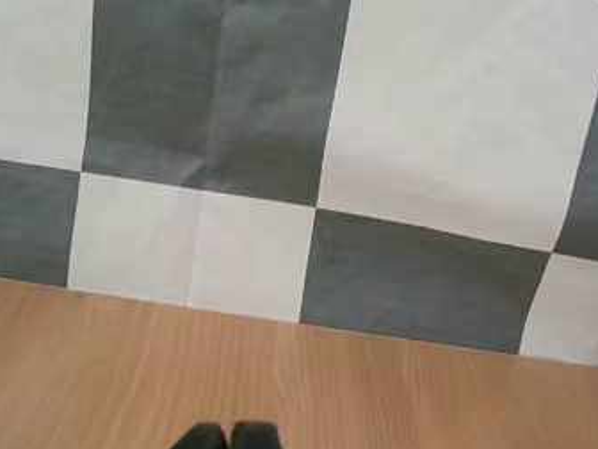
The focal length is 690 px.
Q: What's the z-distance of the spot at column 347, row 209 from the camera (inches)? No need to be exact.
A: 18 in.
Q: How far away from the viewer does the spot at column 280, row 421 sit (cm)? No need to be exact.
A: 37 cm.
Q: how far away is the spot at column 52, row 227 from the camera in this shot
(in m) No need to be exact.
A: 0.46 m.
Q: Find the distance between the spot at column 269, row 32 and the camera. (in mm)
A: 433 mm.
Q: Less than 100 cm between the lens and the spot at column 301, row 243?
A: Yes.
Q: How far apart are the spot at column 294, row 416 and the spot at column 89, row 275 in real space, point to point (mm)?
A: 177 mm.
